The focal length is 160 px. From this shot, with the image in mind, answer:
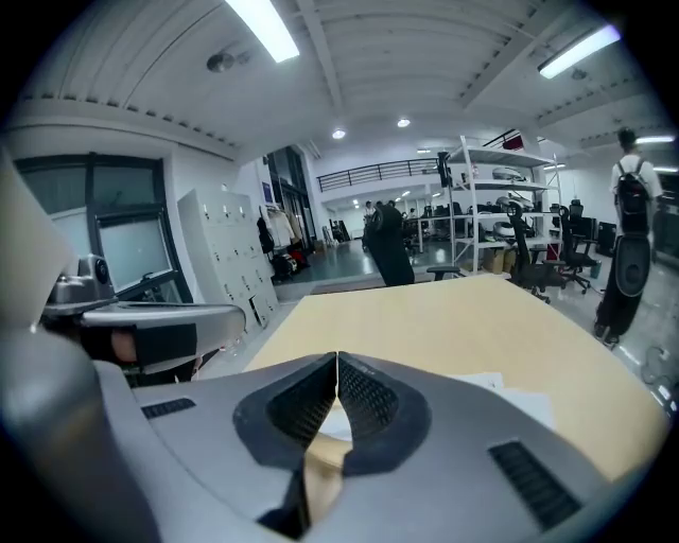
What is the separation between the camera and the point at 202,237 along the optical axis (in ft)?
4.199

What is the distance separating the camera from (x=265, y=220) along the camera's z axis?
257.5 centimetres

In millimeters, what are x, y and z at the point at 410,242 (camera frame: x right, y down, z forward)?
(1712, -781, 3640)

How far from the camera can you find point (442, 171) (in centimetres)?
181.7

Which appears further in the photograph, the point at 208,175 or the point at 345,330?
the point at 208,175

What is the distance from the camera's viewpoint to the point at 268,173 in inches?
123.08

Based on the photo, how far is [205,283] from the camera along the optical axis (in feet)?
4.763

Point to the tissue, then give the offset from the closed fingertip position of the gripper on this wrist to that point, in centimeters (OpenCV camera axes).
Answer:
(334, 422), offset (0.0, 19.3, 10.5)

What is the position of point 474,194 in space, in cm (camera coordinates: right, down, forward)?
(151.3, -89.4, 136.5)

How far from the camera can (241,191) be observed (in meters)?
2.296

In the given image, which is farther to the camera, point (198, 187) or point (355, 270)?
point (355, 270)

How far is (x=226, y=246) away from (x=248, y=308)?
0.760m

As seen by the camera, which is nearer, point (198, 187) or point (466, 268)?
point (198, 187)

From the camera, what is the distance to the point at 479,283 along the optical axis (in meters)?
0.576

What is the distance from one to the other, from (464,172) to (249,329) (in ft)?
11.386

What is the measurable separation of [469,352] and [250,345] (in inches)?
80.38

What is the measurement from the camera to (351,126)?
1.883 m

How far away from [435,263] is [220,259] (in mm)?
2959
